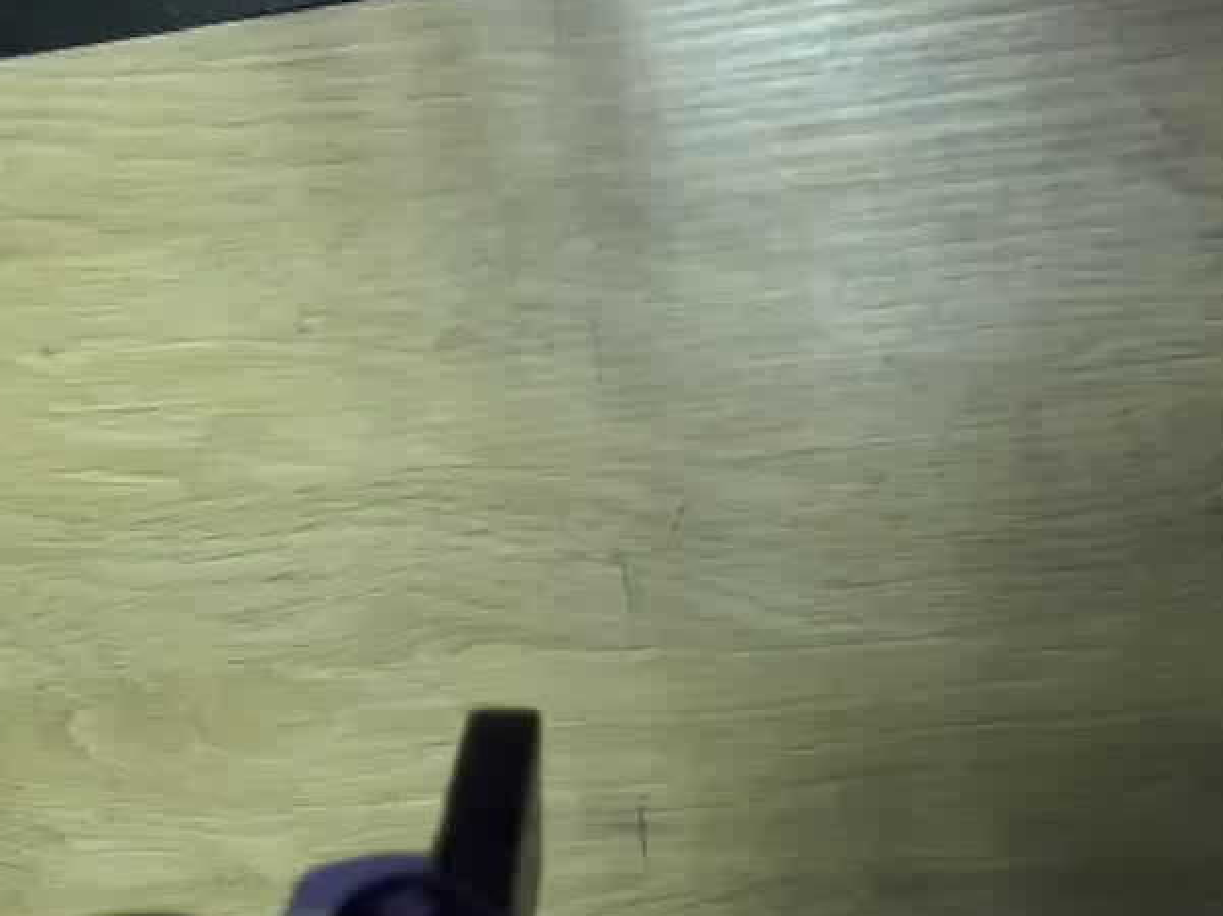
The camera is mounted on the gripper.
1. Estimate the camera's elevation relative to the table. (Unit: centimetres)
It's 33.9 cm up.
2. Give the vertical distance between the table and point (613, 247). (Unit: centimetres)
Its height is 0.0 cm.
